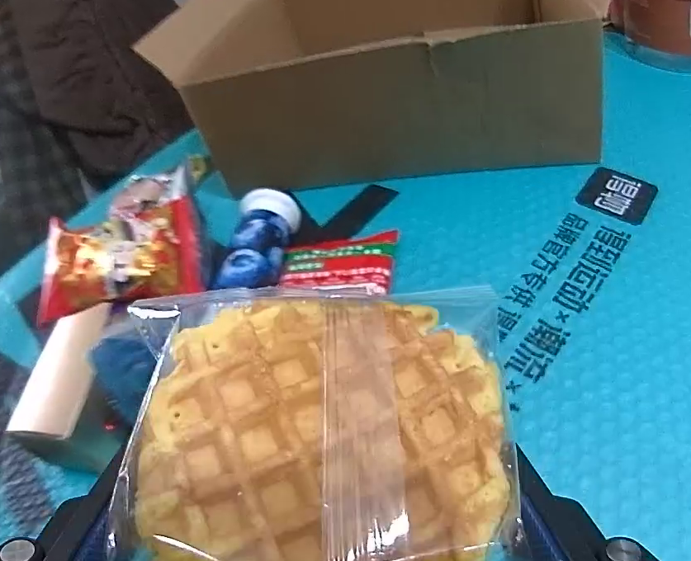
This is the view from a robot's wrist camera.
Judging from the image, how far is pixel column 165, row 282 from pixel column 299, row 319 in mm? A rough figure will do. Answer in JSON.

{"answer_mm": 108}

Give me the depth of pixel column 299, row 319. Give it in mm. A rough figure will do. Answer in JSON.

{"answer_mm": 116}

From the camera's point of view, is pixel column 282, row 409 or pixel column 613, row 279 farther away? Answer in JSON.

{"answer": "pixel column 613, row 279"}

What depth does the camera see pixel column 327, row 549 at in mm? A rough figure will do. Answer in JSON.

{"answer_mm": 79}

Please report the distance between the lens and pixel column 646, row 225. Give it in mm. A rough figure will do. Answer in JSON.

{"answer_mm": 222}

Guess how far pixel column 448, row 226 is from the lens. Give it in mm. A rough figure will do. Answer in JSON.

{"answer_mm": 255}

What depth does the camera see pixel column 165, row 282 at in mm? A rough figure will do. Answer in JSON.

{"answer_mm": 202}

Could you work out the distance between pixel column 613, row 279 and pixel column 282, row 409 in mm? A rough figure will do. Answer in JSON.

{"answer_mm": 173}

